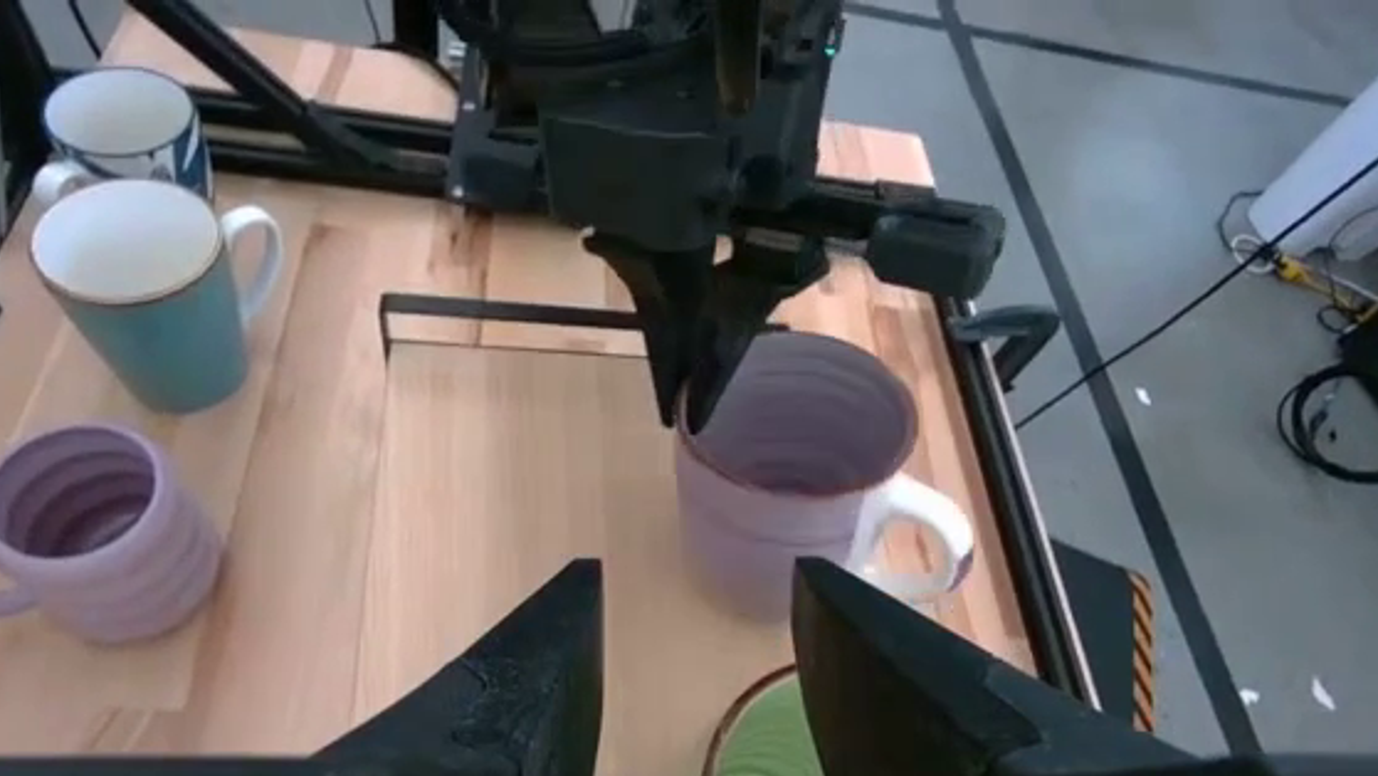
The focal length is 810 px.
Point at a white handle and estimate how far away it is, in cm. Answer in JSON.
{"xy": [902, 502], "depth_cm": 29.2}
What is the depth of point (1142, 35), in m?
2.874
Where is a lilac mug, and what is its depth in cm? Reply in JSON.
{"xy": [53, 515], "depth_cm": 41.1}
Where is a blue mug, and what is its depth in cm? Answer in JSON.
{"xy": [134, 238], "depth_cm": 43.8}
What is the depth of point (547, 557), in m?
0.358
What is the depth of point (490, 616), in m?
0.340
